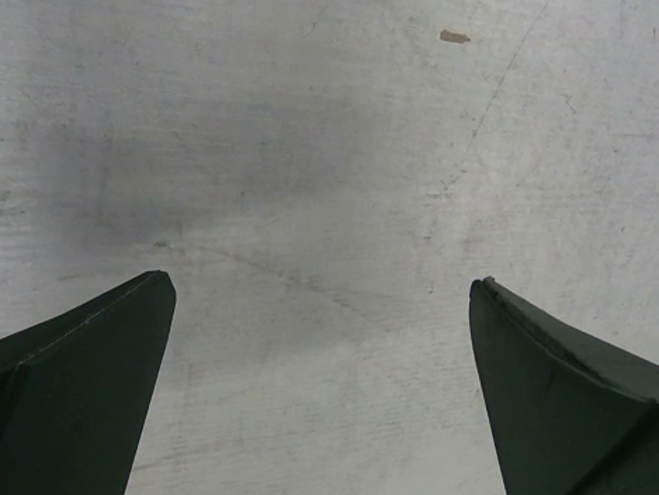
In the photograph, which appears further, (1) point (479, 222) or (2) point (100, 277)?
(1) point (479, 222)

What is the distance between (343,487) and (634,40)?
0.779 feet

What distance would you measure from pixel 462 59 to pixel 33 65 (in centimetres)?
13.9

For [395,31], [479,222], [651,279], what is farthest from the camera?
[651,279]

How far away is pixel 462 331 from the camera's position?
0.834 feet

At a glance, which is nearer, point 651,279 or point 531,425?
point 531,425

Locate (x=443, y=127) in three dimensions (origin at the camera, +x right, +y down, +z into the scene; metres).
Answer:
(0.043, -0.045, 0.204)

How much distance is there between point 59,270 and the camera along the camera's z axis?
0.177 m

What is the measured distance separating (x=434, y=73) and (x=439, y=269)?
0.267 feet

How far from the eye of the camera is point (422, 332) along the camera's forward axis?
9.66 inches

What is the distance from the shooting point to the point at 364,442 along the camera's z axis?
261 mm

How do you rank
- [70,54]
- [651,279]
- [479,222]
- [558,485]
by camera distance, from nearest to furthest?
[558,485], [70,54], [479,222], [651,279]

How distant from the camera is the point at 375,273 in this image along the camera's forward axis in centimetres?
22.2

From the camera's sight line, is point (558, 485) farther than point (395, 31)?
No

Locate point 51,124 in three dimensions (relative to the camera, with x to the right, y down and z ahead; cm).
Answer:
(-8.0, -3.6, 15.8)

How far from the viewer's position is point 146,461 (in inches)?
8.73

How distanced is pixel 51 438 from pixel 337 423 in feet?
0.566

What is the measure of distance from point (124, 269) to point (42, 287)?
2.5cm

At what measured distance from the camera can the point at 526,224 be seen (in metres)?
0.240

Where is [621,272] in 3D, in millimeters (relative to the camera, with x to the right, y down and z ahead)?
(148, 12, 277)

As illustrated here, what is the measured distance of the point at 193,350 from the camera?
0.680ft

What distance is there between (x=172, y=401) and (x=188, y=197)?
8.3cm

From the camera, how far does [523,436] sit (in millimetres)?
108
